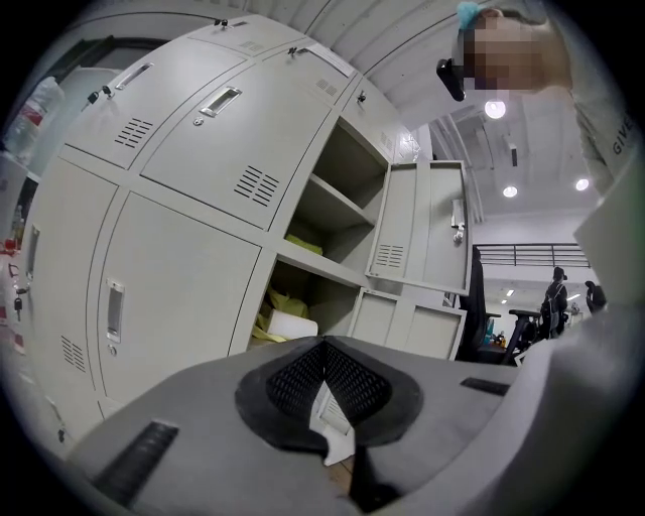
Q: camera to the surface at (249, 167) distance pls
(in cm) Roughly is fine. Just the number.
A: 24
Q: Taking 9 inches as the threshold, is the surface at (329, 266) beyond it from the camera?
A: yes
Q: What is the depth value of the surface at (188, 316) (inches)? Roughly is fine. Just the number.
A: 8
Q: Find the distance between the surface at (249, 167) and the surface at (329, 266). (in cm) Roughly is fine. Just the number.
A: 26
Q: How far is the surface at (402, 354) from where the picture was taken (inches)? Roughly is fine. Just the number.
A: 3
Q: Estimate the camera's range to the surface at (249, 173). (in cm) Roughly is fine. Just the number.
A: 25
